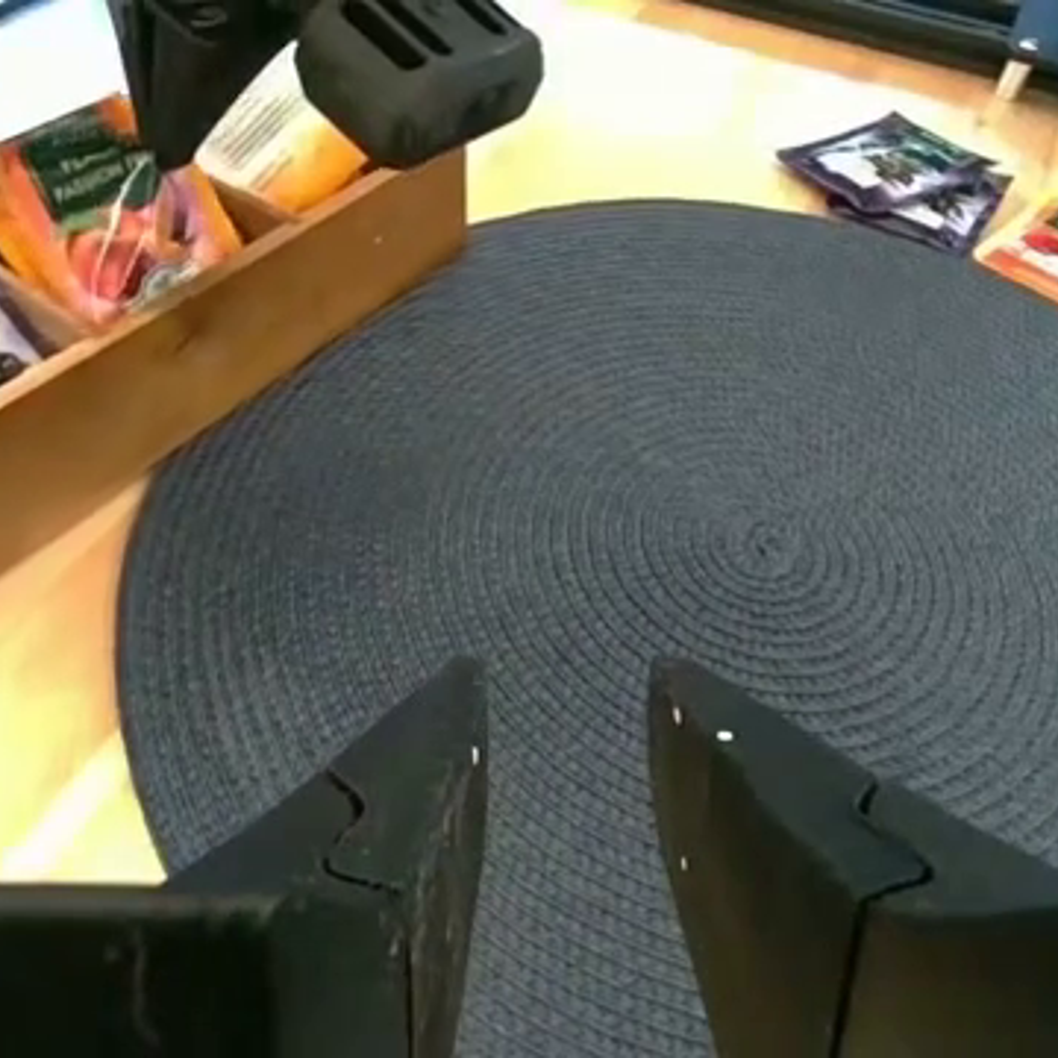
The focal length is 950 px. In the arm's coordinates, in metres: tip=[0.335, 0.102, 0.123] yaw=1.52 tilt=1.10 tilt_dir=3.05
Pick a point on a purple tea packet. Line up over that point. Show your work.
Purple tea packet: at (889, 163)
Going straight down, the gripper lands at: (493, 1035)
Offset right in the image: about 0.185 m
Offset up in the image: about 0.363 m
Image right, in the arm's axes = (cos(yaw), sin(yaw)) = (cos(1.52), sin(1.52)) = (0.051, 0.999)
Image up, in the arm's axes = (-sin(yaw), cos(yaw)) = (-0.999, 0.051)
Move = offset right * image right + offset up * image up = 0.185 * (0.051, 0.999) + 0.363 * (-0.999, 0.051) = (-0.353, 0.203) m
Target = tip + move = (0.335, 0.102) + (-0.353, 0.203) = (-0.018, 0.305) m
Length of the move = sqrt((-0.353)^2 + 0.203^2) = 0.407 m
Lined up before the move (within 0.02 m)? 0.407 >= 0.02, so no
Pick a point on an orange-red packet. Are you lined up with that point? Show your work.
Orange-red packet: at (104, 224)
Going straight down, the gripper lands at: (493, 1035)
Offset right in the image: about -0.122 m
Offset up in the image: about 0.208 m
Image right, in the arm's axes = (cos(yaw), sin(yaw)) = (cos(1.52), sin(1.52)) = (0.051, 0.999)
Image up, in the arm's axes = (-sin(yaw), cos(yaw)) = (-0.999, 0.051)
Move = offset right * image right + offset up * image up = -0.122 * (0.051, 0.999) + 0.208 * (-0.999, 0.051) = (-0.214, -0.111) m
Target = tip + move = (0.335, 0.102) + (-0.214, -0.111) = (0.121, -0.009) m
Length of the move = sqrt((-0.214)^2 + (-0.111)^2) = 0.241 m
Lined up (within 0.02 m)? 0.241 >= 0.02, so no
